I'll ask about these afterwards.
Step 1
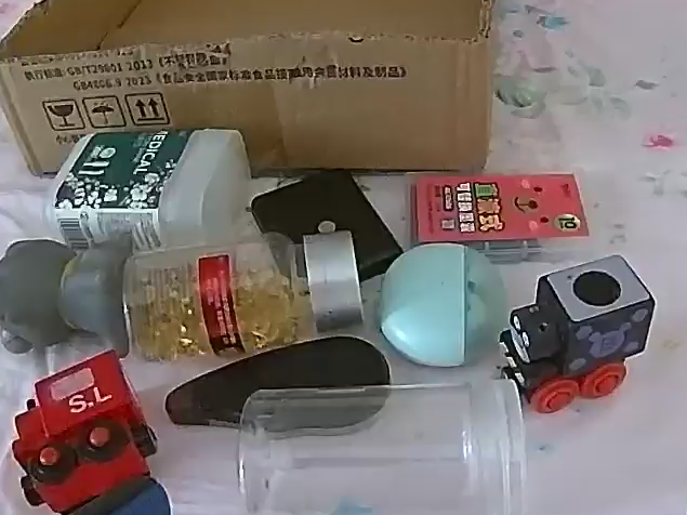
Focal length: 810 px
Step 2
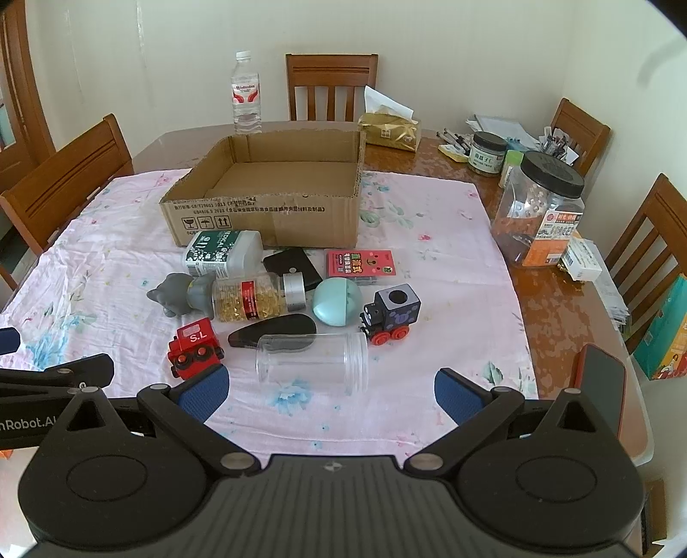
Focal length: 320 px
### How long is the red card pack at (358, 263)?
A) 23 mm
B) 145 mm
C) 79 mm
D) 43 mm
C

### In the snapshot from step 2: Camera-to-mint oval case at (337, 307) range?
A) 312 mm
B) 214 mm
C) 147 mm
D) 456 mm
A

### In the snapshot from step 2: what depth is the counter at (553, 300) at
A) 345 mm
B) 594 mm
A

